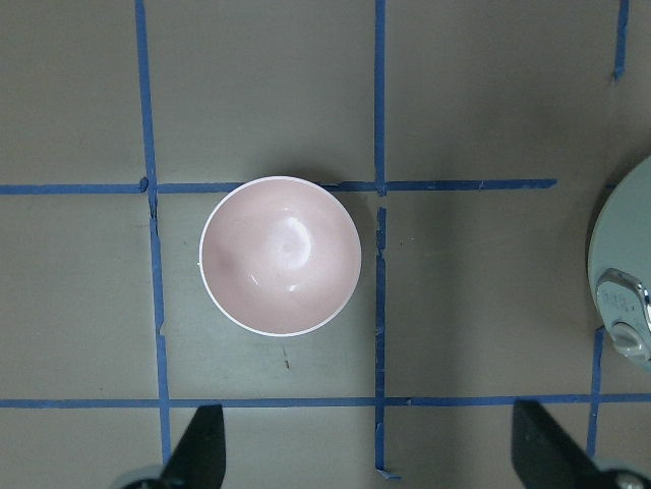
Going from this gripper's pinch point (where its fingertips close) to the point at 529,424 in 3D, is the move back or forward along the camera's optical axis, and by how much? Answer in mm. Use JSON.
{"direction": "back", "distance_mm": 28}

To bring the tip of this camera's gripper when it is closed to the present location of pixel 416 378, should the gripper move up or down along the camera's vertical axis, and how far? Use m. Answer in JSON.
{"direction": "down", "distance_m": 0.091}

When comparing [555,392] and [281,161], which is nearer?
[281,161]

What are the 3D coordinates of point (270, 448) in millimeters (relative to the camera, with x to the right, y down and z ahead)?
(-68, 233, 535)

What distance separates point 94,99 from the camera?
0.483 m

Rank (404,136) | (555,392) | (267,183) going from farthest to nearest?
(555,392), (404,136), (267,183)

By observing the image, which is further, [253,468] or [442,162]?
[253,468]

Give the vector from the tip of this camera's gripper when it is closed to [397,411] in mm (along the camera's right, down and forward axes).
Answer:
(64, 129, 368)

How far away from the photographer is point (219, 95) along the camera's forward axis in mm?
483

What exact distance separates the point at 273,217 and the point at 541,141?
0.290 meters

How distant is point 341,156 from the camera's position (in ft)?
1.611

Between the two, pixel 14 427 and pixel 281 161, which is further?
pixel 14 427

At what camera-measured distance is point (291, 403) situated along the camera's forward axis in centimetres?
52.7

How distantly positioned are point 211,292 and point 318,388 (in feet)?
0.565

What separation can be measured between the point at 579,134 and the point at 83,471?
0.660 m

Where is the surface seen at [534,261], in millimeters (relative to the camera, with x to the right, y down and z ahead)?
(220, 19, 505)

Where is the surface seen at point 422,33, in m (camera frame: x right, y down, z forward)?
(0.093, -0.212, 0.474)

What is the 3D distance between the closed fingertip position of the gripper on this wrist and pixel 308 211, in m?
0.341

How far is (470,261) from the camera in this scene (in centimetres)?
50.5

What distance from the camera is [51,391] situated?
526 mm

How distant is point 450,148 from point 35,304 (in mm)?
477

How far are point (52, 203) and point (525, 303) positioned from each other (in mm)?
518

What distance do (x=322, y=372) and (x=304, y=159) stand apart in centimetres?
23.3

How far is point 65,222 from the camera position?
500mm

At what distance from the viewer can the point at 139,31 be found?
47.4 centimetres

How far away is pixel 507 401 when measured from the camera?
52.6cm

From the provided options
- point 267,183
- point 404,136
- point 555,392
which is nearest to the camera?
point 267,183
